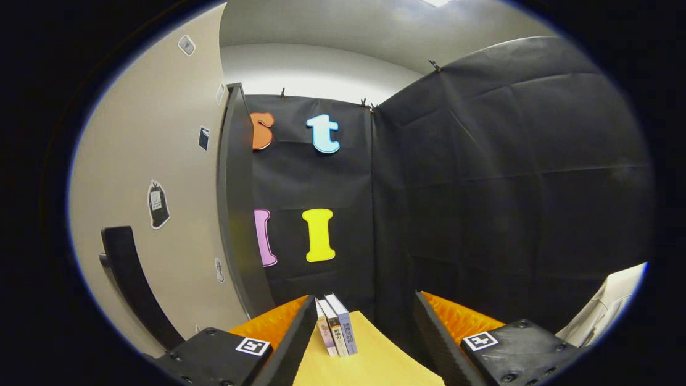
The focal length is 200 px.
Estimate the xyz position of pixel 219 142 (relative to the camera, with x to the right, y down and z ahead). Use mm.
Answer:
(-277, -130, 367)

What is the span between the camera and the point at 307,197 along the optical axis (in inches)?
41.34

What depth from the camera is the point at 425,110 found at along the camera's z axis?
835mm

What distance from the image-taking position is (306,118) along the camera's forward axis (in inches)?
43.97

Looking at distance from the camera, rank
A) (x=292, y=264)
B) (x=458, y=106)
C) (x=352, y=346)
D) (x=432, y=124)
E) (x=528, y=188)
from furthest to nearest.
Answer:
(x=292, y=264) → (x=432, y=124) → (x=458, y=106) → (x=352, y=346) → (x=528, y=188)

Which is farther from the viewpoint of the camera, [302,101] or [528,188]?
[302,101]

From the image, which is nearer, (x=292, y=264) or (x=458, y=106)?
(x=458, y=106)

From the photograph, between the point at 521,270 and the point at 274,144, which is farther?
the point at 274,144

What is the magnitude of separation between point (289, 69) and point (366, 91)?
25.80 inches

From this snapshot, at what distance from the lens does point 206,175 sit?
0.31 metres

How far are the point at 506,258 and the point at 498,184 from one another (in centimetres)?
28.3

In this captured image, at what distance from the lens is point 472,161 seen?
2.008ft

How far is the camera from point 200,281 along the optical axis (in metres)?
0.21

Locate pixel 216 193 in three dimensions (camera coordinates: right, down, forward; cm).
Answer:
(-26.4, -0.5, 35.3)

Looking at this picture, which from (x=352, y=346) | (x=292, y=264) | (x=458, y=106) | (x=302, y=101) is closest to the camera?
(x=352, y=346)

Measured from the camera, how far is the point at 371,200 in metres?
1.24

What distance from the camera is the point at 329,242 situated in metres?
1.06

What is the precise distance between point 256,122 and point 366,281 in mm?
1248

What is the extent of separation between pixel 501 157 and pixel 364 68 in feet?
5.16

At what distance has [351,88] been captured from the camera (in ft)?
4.46

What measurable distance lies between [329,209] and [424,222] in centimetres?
51.8

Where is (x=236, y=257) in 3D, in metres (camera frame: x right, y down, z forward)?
(-0.231, 0.148, 0.359)

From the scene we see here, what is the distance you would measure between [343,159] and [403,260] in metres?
0.75
